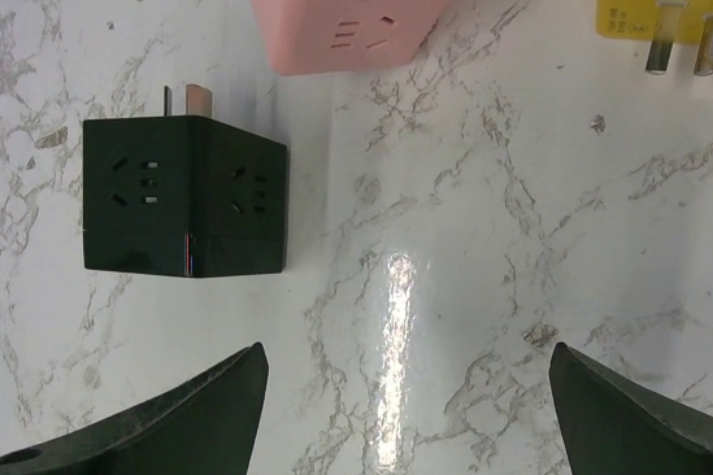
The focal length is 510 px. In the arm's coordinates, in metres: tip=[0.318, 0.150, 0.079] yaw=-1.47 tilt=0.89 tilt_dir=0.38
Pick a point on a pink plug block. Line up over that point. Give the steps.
Pink plug block: at (321, 22)
Spot straight below the gripper: (460, 335)
Error right in the picture ~ -0.030 m
Error up in the picture ~ 0.107 m
Picture right, in the arm's axes = (cos(yaw), sin(yaw)) = (cos(-1.47), sin(-1.47)) = (0.101, -0.995)
Picture up, in the arm's axes = (-sin(yaw), cos(yaw)) = (0.995, 0.101)
Move = error right * picture right + error up * picture up = -0.030 * (0.101, -0.995) + 0.107 * (0.995, 0.101) = (0.103, 0.041) m
Goal = tip + move = (0.318, 0.150) + (0.103, 0.041) = (0.421, 0.191) m
Length of the move = sqrt(0.103**2 + 0.041**2) = 0.111 m
Lined up already (within 0.02 m)? 0.111 >= 0.02, so no
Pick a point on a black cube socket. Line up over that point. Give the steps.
Black cube socket: at (186, 191)
Spot straight below the gripper: (460, 335)
Error right in the picture ~ -0.085 m
Error up in the picture ~ 0.055 m
Picture right, in the arm's axes = (cos(yaw), sin(yaw)) = (cos(-1.47), sin(-1.47)) = (0.101, -0.995)
Picture up, in the arm's axes = (-sin(yaw), cos(yaw)) = (0.995, 0.101)
Move = error right * picture right + error up * picture up = -0.085 * (0.101, -0.995) + 0.055 * (0.995, 0.101) = (0.046, 0.090) m
Goal = tip + move = (0.318, 0.150) + (0.046, 0.090) = (0.364, 0.240) m
Length of the move = sqrt(0.046**2 + 0.090**2) = 0.101 m
Lined up already (within 0.02 m)? 0.101 >= 0.02, so no
